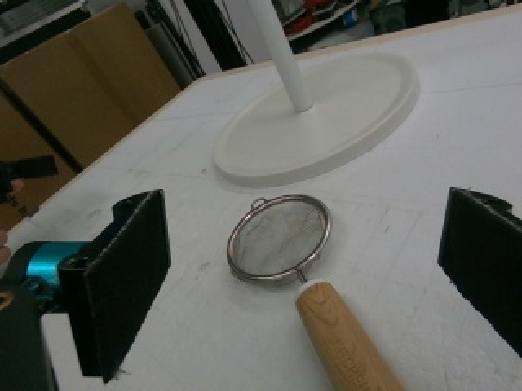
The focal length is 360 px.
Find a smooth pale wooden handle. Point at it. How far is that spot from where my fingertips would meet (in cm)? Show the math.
Where the fingertips would meet: pixel (295, 215), depth ≈ 11.2 cm
Smooth pale wooden handle: pixel (358, 369), depth ≈ 13.2 cm
Ahead = object depth − fingertip depth = 13.2 − 11.2 = 2.0 cm
Right of the fingertips ≈ 2.5 cm
Down from the fingertips ≈ 5.8 cm
Straight-line distance = √(ahead² + right² + down²) = √(2.0² + 2.5² + 5.8²) = 6.6 cm
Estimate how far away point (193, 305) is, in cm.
22.7
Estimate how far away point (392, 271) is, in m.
0.180
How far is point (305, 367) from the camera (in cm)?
16.2
